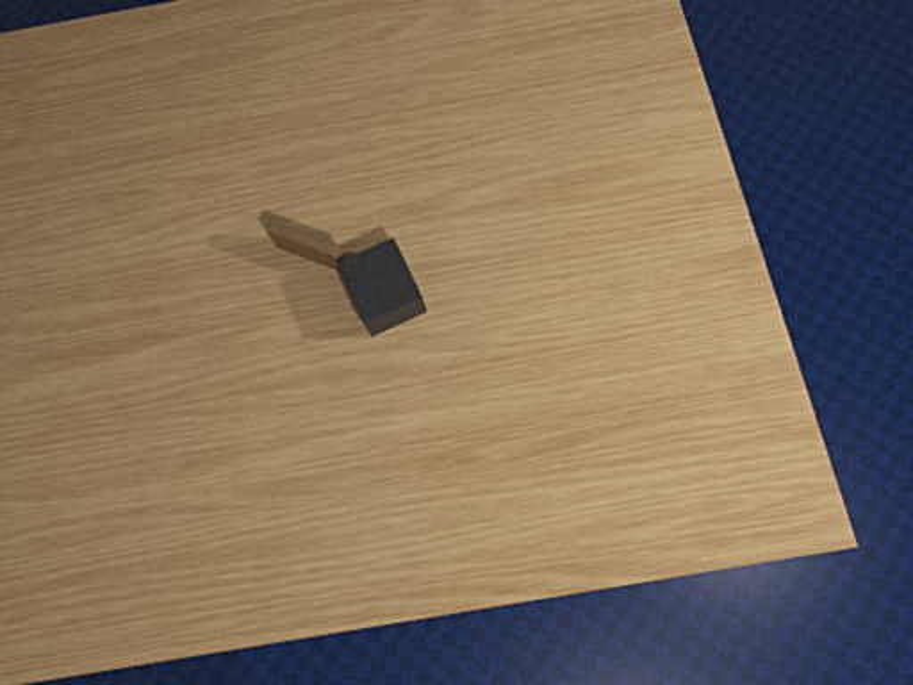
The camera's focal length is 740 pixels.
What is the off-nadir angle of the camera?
Approximately 20 degrees.
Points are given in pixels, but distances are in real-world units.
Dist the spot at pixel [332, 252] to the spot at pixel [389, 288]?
Approximately 5.1 cm.
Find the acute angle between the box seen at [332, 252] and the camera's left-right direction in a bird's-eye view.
Approximately 23 degrees.
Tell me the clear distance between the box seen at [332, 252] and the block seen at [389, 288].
Approximately 0.6 cm.
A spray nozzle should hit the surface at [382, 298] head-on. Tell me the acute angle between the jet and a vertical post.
Approximately 0 degrees.
